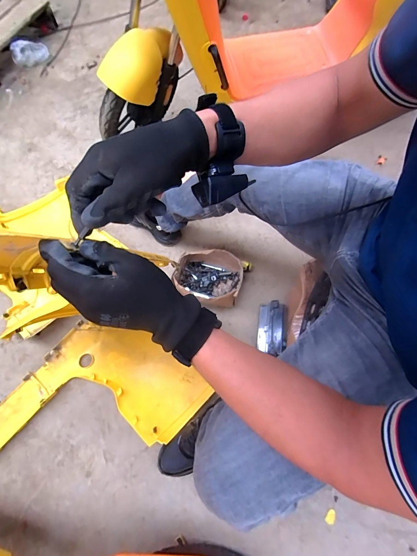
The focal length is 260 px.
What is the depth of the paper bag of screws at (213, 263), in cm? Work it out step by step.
Edge pixels: (171, 277), (243, 277)
Actual span: about 23.2 cm
Span in pixels = 243 - 171 = 72 px
Distance = focal length * actual span / span in pixels = 260 * 23.2 / 72 = 83.8 cm
